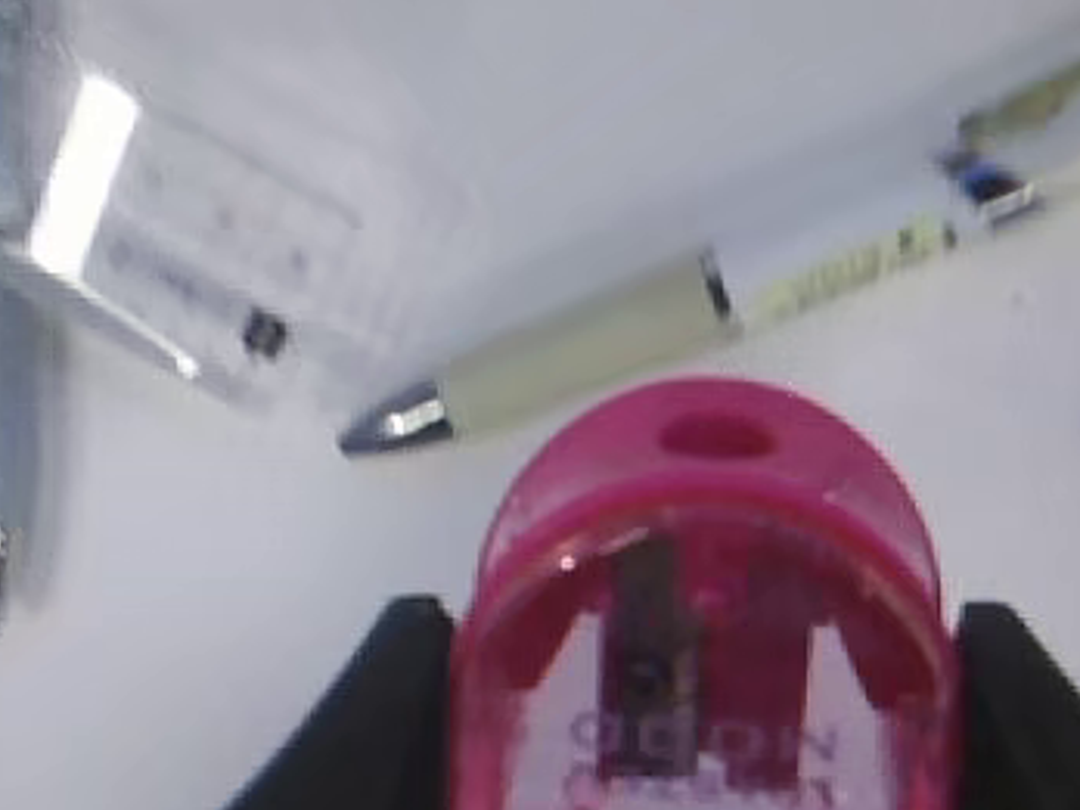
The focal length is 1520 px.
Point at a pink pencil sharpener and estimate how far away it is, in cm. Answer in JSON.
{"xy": [709, 690], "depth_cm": 10.3}
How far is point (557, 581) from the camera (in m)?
0.101
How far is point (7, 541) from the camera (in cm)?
20.8
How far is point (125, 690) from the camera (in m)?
0.220
